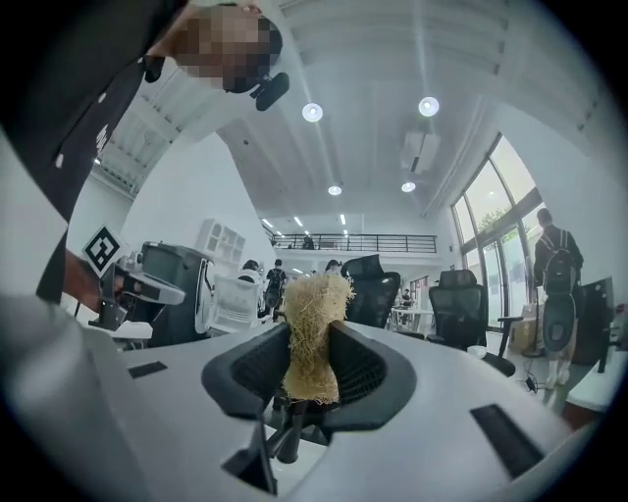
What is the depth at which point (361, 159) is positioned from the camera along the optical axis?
433.0 cm

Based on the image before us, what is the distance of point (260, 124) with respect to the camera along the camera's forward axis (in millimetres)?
3641

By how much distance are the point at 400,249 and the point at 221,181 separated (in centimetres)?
613.6

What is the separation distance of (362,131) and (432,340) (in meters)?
4.868

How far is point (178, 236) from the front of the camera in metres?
1.888

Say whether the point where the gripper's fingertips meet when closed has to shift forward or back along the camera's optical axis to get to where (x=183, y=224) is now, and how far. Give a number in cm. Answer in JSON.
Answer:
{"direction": "forward", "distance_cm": 185.3}

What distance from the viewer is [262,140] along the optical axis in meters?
4.181

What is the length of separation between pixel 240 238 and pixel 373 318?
3191 millimetres

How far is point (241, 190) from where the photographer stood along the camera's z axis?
332.9cm

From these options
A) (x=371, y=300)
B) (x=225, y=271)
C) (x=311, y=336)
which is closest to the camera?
(x=311, y=336)

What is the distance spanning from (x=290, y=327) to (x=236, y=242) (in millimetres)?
3420

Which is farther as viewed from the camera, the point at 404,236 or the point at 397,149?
the point at 404,236

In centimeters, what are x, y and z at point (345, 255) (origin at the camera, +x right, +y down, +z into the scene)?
(134.9, 29.1, 584.3)

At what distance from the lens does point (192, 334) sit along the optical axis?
1068 mm

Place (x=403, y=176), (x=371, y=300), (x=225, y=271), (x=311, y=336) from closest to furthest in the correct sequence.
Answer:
(x=311, y=336)
(x=371, y=300)
(x=225, y=271)
(x=403, y=176)

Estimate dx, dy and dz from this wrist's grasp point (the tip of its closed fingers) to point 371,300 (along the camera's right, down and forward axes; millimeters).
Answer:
(374, 273, 747)

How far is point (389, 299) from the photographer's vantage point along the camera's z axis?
775mm

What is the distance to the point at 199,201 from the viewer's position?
2236 millimetres

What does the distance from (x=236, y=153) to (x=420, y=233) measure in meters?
7.847

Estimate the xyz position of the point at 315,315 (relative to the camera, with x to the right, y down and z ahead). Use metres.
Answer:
(0.002, 0.044, 0.092)

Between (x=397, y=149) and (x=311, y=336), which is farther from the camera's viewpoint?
(x=397, y=149)

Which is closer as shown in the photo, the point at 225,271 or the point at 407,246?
the point at 225,271

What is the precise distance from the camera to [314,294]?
3.75 inches

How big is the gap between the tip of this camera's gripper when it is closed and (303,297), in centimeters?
2.3

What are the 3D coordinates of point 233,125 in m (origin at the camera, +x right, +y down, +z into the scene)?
(-2.595, -4.041, 3.652)

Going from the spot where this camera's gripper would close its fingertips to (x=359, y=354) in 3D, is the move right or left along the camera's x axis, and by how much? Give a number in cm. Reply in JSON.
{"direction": "right", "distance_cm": 3.1}

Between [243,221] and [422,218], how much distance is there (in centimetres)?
661.9
